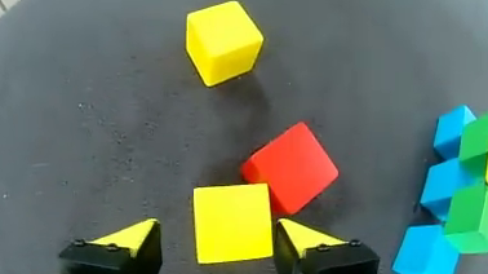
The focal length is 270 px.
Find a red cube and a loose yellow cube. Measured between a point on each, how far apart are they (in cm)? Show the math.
Red cube: at (291, 167), depth ≈ 10.8 cm
Loose yellow cube: at (234, 224), depth ≈ 9.7 cm
Gap across the image ≈ 3.0 cm
Depth gap = 10.8 - 9.7 = 1.1 cm
Distance = √(gap across the image² + depth gap²) = √(3.0² + 1.1²) = 3.2 cm
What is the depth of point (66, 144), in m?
0.13
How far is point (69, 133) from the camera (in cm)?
13.0
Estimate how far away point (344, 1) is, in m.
0.19
